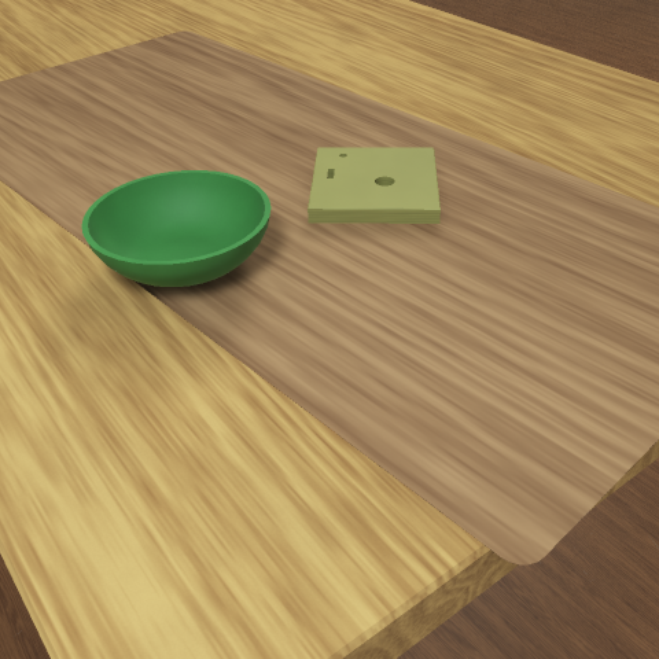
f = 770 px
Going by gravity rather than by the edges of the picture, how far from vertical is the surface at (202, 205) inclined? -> 40 deg
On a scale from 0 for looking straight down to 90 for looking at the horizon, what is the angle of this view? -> 52 deg
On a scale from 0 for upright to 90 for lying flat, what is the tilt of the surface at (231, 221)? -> 48 deg
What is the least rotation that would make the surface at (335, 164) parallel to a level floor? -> 1 deg
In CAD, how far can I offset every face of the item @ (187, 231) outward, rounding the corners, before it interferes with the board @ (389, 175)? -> 32 millimetres
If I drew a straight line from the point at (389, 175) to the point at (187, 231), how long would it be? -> 125 millimetres
